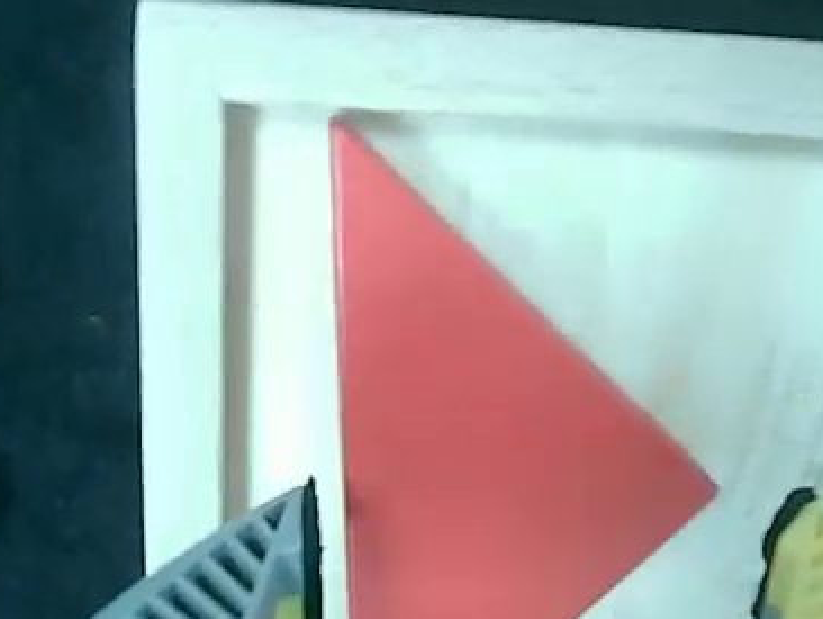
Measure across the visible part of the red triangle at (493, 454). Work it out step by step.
Actual size ~ 4.4 cm
Edge pixels: (344, 460), (681, 448)
Size in pixels = sqrt((681 - 344)**2 + (460 - 448)**2) = 337 px
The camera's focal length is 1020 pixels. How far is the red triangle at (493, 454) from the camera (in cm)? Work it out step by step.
Distance from the camera = focal length * actual size / size in pixels = 1020 * 4.4 / 337 = 13.3 cm
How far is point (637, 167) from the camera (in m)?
0.13
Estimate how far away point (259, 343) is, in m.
0.13
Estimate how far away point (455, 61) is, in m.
0.12
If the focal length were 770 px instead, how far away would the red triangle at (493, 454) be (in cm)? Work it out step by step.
Distance from the camera = focal length * actual size / size in pixels = 770 * 4.4 / 337 = 10.1 cm
